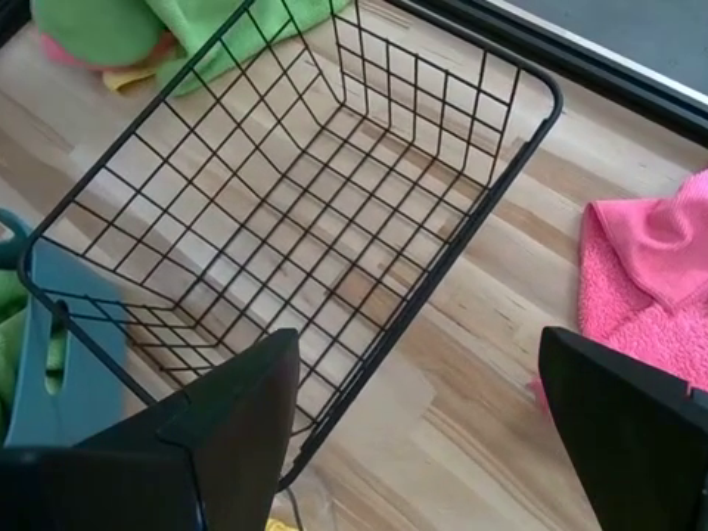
end effector tip to the pink towel at <689, 266> distance: 30.4 centimeters.
the basket at <300, 221> side-to-side offset relative to the gripper: Left: 7.9 centimeters.
forward TCP travel left to the basket at <300, 221>: 30.2 centimeters.
